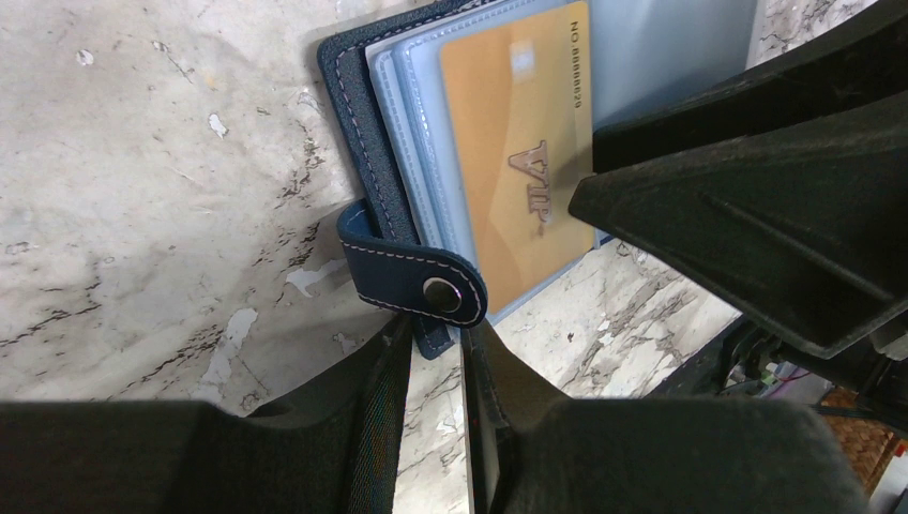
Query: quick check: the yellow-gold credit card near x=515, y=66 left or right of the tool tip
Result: right
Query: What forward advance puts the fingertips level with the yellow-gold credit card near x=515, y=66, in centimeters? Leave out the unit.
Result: 4.0
